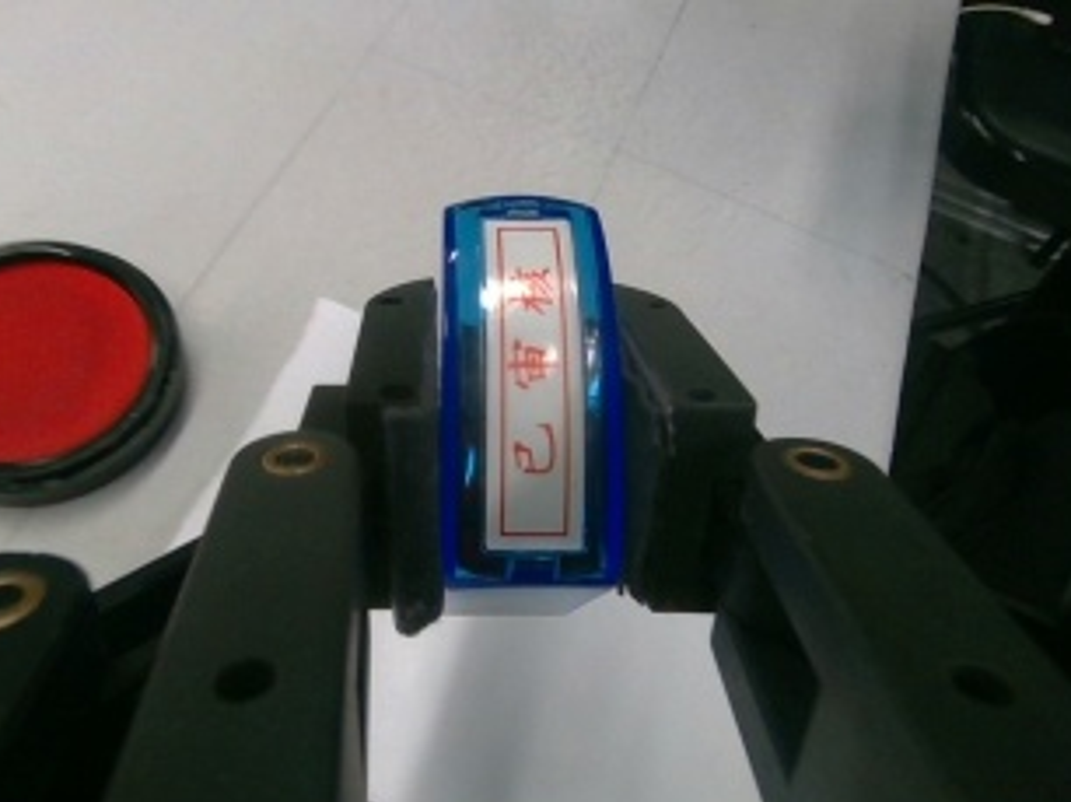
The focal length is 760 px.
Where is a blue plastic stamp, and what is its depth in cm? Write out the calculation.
Position in the image: (530, 372)
Endpoints: (532, 197), (532, 586)
Span in the image = 586 - 197 = 389 px
Real span ≈ 5.4 cm
Distance = focal length · real span / span in the image = 760 · 5.4 / 389 = 10.6 cm
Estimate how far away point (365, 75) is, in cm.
25.5
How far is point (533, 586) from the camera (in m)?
0.10
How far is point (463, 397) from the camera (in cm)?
9.6
